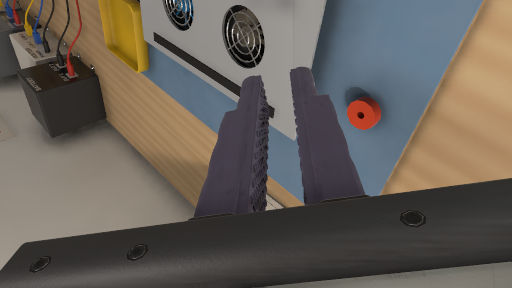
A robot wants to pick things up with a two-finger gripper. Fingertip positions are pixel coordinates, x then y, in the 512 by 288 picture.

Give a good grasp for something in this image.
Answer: [[352, 87], [384, 133]]

